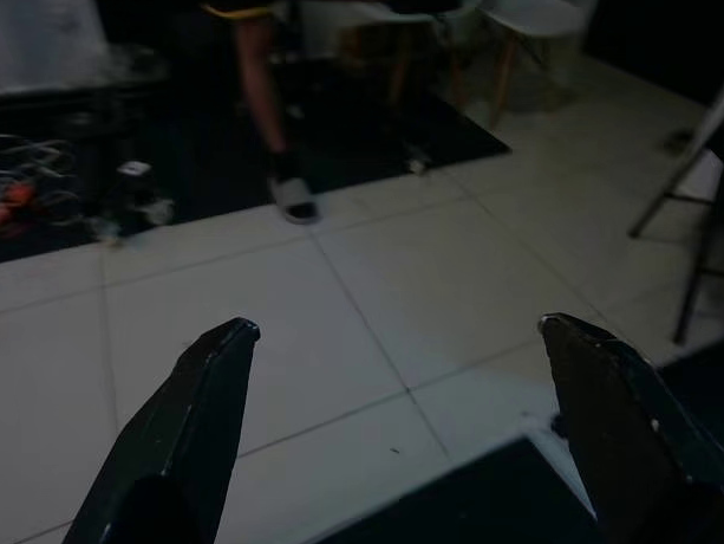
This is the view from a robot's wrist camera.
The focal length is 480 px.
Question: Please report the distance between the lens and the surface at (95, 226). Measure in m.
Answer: approximately 1.285 meters

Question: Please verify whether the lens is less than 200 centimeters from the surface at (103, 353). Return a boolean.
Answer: true

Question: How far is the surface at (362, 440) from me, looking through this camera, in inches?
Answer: approximately 37.3 inches

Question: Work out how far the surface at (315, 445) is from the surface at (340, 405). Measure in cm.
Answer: approximately 9.7 centimeters

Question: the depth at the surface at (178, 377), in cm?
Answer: approximately 8.6 centimeters

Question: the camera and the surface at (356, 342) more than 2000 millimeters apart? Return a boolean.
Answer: false

